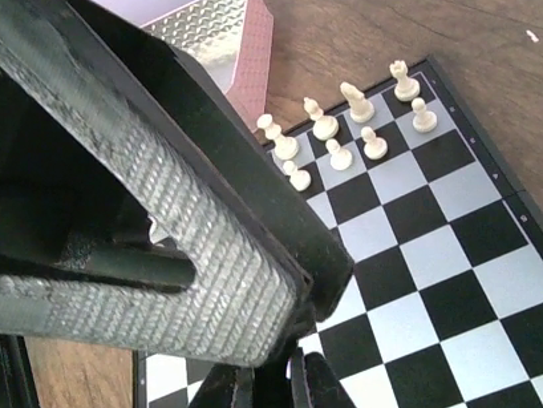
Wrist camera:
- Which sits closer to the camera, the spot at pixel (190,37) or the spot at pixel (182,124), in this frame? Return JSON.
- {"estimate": "spot at pixel (182,124)"}
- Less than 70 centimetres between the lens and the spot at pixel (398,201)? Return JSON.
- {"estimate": true}
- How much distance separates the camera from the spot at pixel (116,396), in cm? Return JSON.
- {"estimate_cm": 37.8}
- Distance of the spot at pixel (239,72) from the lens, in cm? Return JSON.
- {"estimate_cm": 44.0}
